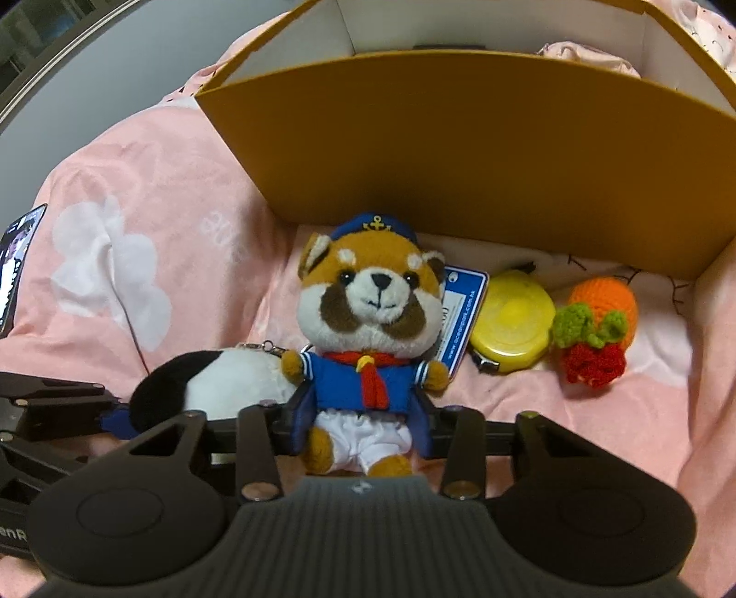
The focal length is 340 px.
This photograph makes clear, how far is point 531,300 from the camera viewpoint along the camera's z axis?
169mm

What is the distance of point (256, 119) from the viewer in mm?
153

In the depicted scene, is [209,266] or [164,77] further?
[164,77]

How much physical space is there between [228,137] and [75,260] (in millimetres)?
153

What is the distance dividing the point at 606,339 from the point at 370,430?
11.4 cm

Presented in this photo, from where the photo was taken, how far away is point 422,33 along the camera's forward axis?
24.4 centimetres

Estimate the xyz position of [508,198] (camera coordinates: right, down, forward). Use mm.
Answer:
(75, -58, 160)

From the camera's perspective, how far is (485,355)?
164 millimetres

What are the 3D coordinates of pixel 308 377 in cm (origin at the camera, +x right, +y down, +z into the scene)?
(-2.2, 2.6, 13.2)

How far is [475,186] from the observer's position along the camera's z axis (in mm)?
160

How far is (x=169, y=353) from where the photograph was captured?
0.185 metres

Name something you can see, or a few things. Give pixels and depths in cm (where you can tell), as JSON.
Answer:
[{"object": "blue sailor suit", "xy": [337, 385], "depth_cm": 12.8}, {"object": "phone", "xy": [19, 267]}, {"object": "yellow round tape measure", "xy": [513, 322], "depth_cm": 16.5}, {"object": "open brown cardboard box", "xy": [460, 161], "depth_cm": 14.8}]

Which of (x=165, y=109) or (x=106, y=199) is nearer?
(x=106, y=199)

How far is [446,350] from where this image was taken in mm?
163

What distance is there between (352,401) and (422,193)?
4.57 inches

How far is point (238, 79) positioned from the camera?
0.165 meters

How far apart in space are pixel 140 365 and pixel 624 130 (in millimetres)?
279
